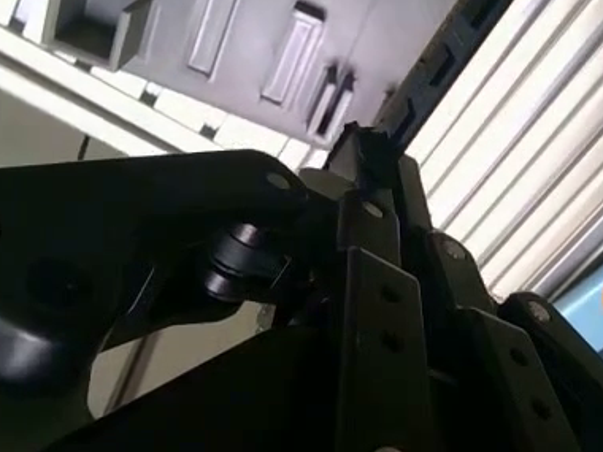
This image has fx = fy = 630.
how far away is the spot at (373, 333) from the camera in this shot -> 8.2cm
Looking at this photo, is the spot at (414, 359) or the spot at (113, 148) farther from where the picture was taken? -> The spot at (113, 148)
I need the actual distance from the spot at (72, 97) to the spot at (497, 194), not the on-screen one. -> 26.6cm
